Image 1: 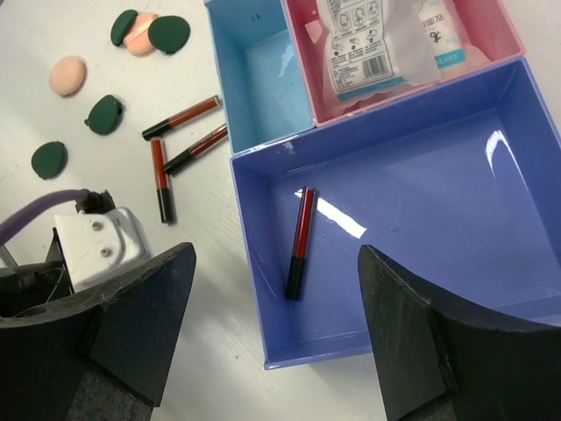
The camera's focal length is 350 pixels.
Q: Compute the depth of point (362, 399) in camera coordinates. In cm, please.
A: 28.4 cm.
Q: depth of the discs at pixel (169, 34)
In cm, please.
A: 42.8 cm.
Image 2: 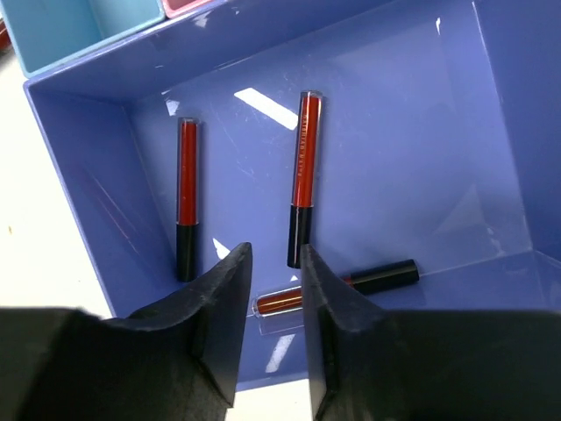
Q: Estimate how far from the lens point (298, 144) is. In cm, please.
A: 19.9 cm.
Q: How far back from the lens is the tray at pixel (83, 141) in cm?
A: 17.7 cm.
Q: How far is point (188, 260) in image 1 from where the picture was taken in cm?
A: 14.2 cm.
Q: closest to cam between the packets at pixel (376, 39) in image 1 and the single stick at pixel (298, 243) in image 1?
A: The packets.
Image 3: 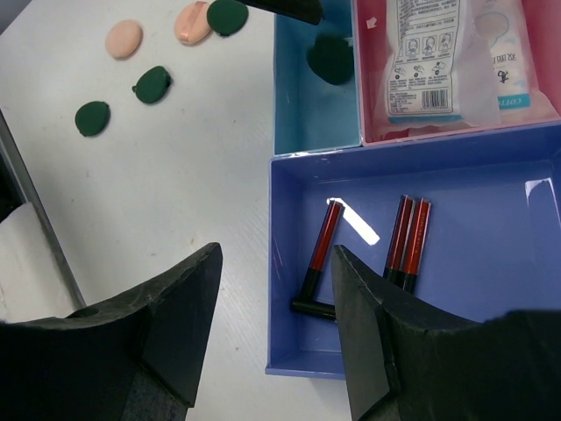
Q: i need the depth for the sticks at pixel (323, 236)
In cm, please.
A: 31.5 cm.
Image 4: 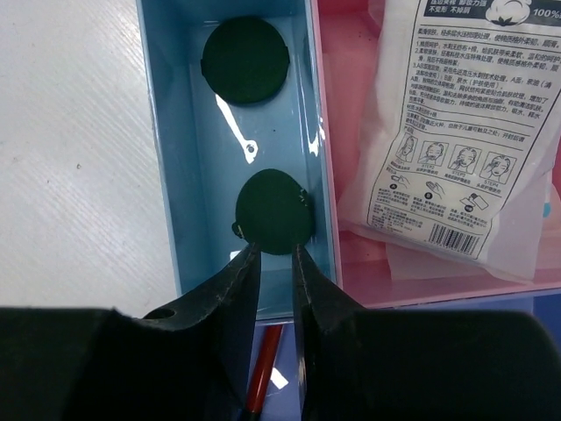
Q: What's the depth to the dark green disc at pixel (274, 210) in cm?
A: 20.6 cm.
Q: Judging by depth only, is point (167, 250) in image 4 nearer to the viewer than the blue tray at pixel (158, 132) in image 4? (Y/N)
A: N.
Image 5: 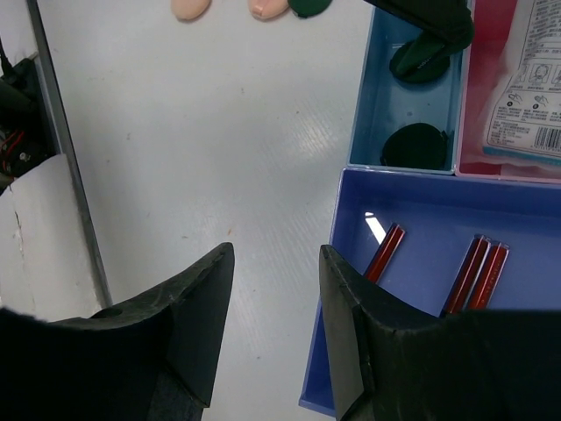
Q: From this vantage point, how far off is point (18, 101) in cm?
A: 47.1 cm.
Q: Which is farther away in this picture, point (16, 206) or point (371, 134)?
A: Point (16, 206).
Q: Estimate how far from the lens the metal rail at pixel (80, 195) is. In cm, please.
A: 43.5 cm.
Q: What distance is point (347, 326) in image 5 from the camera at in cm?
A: 8.0 cm.
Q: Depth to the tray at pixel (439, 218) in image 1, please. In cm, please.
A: 28.7 cm.
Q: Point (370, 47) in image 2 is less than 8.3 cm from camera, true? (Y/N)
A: N.
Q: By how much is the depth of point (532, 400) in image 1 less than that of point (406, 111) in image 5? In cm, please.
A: 27.3 cm.
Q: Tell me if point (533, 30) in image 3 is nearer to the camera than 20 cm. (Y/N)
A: N.
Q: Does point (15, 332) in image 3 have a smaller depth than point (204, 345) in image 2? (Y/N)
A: Y.
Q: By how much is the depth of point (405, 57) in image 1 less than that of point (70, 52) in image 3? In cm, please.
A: 28.3 cm.
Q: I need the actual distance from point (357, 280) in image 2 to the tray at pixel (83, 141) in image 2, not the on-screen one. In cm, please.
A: 16.9 cm.
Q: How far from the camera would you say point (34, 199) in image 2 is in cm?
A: 24.7 cm.
